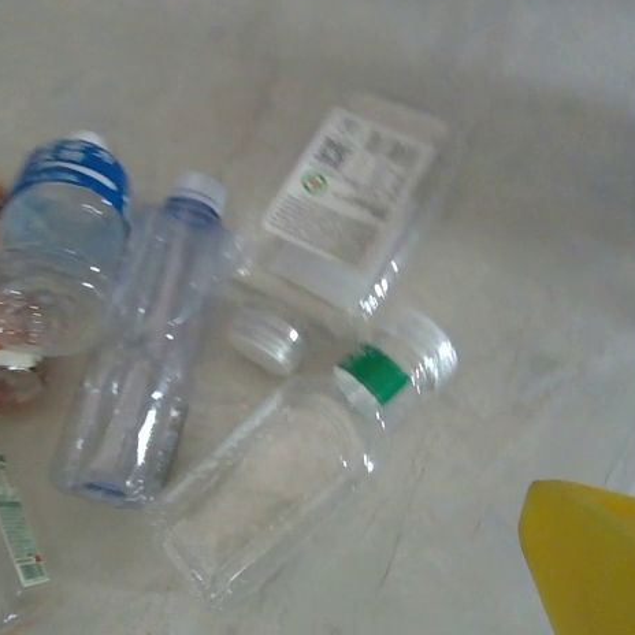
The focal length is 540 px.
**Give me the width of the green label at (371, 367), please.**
Approximately 1.7 cm.

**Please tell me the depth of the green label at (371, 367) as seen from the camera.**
Approximately 24.9 cm.

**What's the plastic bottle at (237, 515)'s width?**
Approximately 6.2 cm.

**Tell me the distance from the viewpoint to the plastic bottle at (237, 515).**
Approximately 27.7 cm.

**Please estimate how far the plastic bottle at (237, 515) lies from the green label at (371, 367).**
Approximately 10.5 cm.

